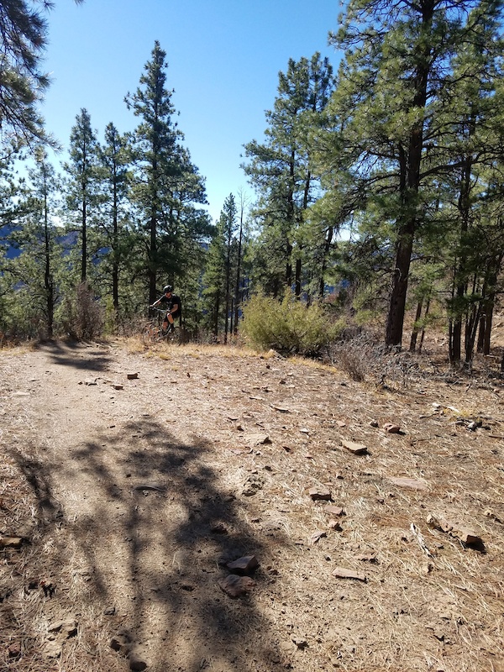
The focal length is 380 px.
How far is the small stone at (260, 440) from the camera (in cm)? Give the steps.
Edge pixels: (246, 441), (269, 437)
True size ≈ 21.2 cm
Size in the image = √((269 - 246)² + (441 - 437)²) = 23 px
Distance = focal length × true size / size in the image = 380 × 21.2 / 23 = 350.3 cm
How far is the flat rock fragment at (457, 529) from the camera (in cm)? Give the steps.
Edge pixels: (427, 516), (483, 546)
True size ≈ 38.5 cm
Size in the image = √((483 - 427)² + (546 - 516)²) = 64 px
Distance = focal length × true size / size in the image = 380 × 38.5 / 64 = 228.6 cm
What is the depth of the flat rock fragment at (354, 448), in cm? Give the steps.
Edge pixels: (341, 444), (368, 452)
True size ≈ 24.0 cm
Size in the image = √((368 - 341)² + (452 - 444)²) = 28 px
Distance = focal length × true size / size in the image = 380 × 24.0 / 28 = 325.7 cm
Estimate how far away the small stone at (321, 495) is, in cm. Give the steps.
Edge pixels: (308, 494), (331, 494)
True size ≈ 15.8 cm
Size in the image = 331 - 308 = 23 px
Distance = focal length × true size / size in the image = 380 × 15.8 / 23 = 261.0 cm
